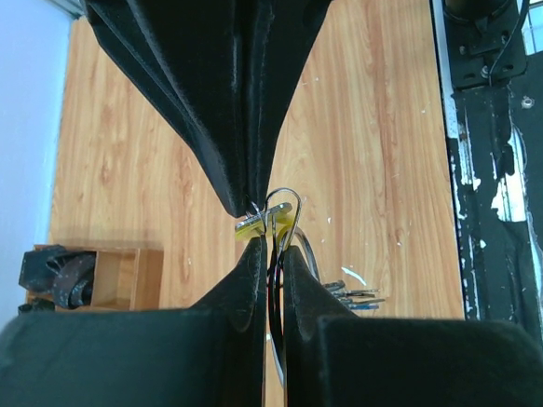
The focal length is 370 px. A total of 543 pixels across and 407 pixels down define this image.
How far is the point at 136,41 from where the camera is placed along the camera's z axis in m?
0.095

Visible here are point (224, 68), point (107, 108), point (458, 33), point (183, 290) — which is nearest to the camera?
point (224, 68)

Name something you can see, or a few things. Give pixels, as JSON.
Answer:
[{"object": "keyring", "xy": [296, 220]}]

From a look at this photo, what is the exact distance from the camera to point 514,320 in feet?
1.106

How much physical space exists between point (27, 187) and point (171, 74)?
773 mm

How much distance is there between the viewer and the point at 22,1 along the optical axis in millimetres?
731

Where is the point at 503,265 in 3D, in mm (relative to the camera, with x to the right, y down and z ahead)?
(227, 61, 348)

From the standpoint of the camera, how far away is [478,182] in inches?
14.60

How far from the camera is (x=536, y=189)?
0.344 metres

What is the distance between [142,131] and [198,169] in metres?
0.153

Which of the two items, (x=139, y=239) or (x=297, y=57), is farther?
(x=139, y=239)

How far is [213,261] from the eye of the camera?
510 millimetres

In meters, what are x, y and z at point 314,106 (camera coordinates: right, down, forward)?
(0.056, -0.127, 0.476)

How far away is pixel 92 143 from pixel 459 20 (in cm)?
62.2

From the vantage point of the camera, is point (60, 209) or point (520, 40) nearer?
point (520, 40)

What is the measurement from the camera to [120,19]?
0.093 m

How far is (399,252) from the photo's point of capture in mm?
396

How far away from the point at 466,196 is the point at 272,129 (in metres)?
0.338
